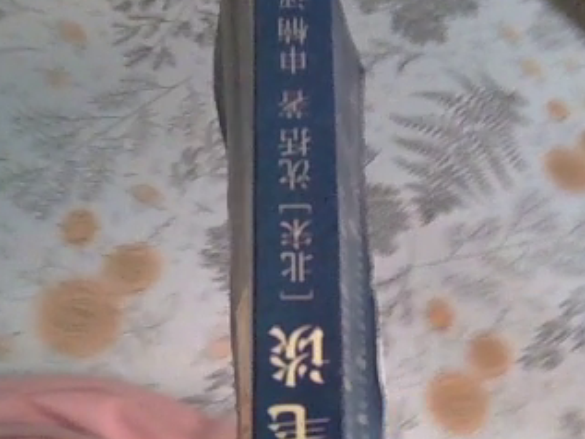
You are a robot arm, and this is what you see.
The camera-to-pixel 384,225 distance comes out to 46.6 cm.
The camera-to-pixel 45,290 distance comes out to 38.4 cm.
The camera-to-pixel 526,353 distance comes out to 44.4 cm.
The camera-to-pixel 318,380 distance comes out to 6.3 cm.
